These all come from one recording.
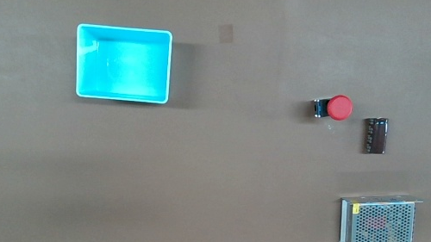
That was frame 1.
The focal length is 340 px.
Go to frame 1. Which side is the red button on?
right
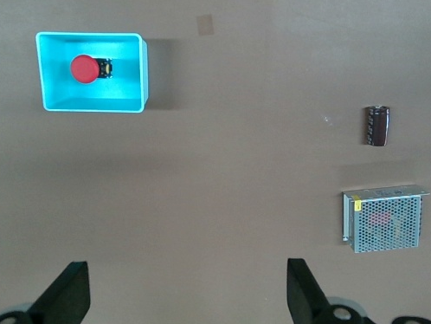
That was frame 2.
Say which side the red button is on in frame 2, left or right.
left
